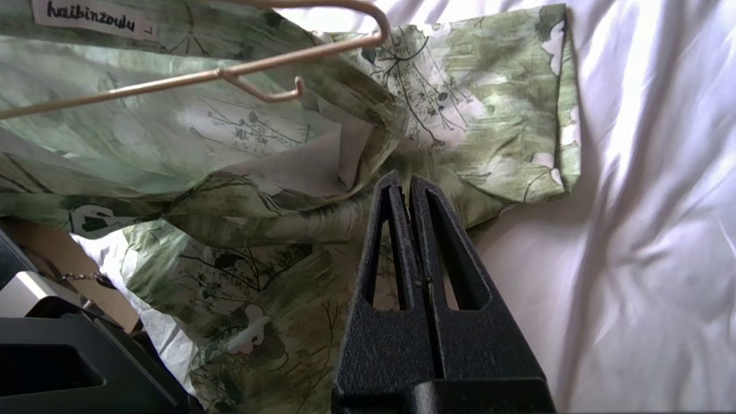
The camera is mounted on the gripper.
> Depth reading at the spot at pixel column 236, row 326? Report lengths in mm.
375 mm.
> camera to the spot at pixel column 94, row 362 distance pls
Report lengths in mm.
421 mm.
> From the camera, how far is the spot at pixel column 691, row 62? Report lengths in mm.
282 mm.
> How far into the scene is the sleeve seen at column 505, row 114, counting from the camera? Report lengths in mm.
330 mm.
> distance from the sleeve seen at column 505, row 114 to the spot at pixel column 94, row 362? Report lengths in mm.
471 mm.
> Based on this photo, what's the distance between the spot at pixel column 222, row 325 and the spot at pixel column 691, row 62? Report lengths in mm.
441 mm.
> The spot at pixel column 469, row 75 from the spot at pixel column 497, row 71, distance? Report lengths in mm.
24 mm.
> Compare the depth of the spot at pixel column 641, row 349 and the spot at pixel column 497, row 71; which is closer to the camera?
The spot at pixel column 641, row 349.
